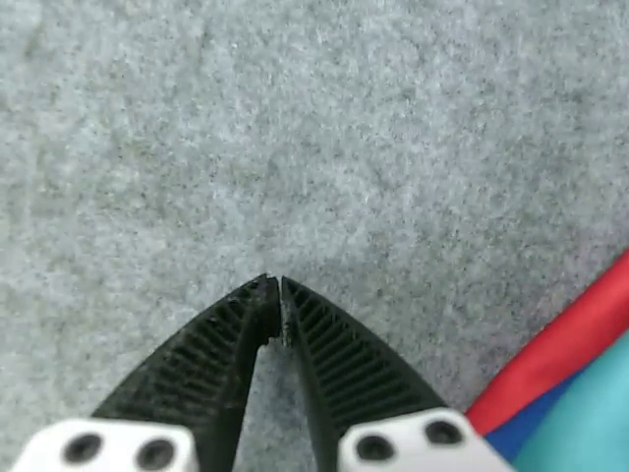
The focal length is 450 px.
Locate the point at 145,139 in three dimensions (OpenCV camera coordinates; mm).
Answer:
(-47, -26, 130)

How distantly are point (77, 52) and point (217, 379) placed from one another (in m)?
0.10

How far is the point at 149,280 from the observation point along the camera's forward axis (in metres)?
0.13

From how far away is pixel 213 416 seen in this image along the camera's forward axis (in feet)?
0.27

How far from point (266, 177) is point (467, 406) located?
0.09 meters

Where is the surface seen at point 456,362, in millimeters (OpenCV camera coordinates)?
(44, 40, 135)

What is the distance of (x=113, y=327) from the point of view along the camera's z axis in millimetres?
126

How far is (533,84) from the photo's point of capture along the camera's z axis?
142 mm

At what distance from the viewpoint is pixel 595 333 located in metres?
0.13

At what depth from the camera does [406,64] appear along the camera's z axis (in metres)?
0.14

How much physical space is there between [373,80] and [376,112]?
0.01m

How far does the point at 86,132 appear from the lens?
5.05 inches

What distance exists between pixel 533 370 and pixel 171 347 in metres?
0.10

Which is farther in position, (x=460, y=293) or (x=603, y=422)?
(x=460, y=293)

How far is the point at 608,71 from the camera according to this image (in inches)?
5.68

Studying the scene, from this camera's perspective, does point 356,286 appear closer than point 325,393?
No

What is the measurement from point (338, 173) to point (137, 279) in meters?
0.07

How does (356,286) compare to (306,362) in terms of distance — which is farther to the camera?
(356,286)

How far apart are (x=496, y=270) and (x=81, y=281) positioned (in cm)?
12.2

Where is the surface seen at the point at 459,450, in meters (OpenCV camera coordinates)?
(0.024, 0.036, 0.072)

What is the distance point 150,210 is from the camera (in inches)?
5.06
